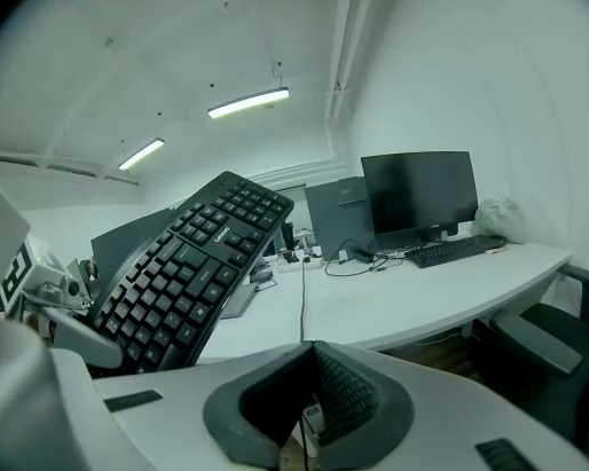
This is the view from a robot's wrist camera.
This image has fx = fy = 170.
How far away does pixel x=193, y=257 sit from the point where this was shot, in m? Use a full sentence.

Pixel x=193, y=257 sits 0.187 m from the camera.

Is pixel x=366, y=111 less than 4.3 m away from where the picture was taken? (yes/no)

Yes

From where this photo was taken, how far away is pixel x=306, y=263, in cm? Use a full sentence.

The distance from the camera to pixel x=306, y=263 is 87.2 cm.

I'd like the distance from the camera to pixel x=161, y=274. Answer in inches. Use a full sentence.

In this image, the depth of pixel x=161, y=274 is roughly 6.6 in.

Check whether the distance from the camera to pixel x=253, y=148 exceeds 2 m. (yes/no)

Yes

